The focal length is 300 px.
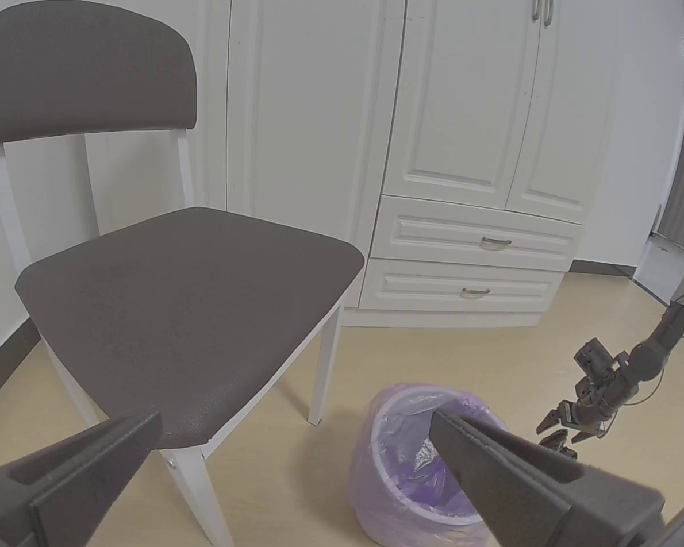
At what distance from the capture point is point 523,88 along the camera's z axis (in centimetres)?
68.0

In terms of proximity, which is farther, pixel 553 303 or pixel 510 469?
pixel 553 303

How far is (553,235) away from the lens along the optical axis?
3.018 feet

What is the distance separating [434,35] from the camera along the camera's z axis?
591 mm

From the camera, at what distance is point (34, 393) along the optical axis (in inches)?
18.75

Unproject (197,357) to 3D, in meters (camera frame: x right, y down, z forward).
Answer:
(-0.114, 0.068, 0.215)

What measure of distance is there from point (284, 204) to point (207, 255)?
0.417 metres

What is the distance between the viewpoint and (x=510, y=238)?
89.7 cm

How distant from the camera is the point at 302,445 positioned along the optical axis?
592 millimetres

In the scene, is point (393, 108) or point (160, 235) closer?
point (160, 235)

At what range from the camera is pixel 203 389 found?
0.190 meters

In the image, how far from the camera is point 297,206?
2.472ft

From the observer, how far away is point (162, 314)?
0.248 meters

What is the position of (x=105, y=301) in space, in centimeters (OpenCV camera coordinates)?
(-23.9, 3.0, 24.4)

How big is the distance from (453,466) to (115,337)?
0.860ft

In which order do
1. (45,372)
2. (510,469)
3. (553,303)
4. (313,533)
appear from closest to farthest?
(510,469), (313,533), (45,372), (553,303)

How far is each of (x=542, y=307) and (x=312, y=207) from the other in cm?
98.0

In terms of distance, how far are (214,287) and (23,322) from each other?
0.806m

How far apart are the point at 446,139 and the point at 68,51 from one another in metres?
0.805

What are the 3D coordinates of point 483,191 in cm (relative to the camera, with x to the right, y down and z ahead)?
(41.0, -23.1, 81.1)

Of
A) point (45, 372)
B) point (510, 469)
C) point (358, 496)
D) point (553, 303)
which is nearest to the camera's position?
point (510, 469)

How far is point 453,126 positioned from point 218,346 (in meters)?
0.762

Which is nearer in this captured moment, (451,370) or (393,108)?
(393,108)
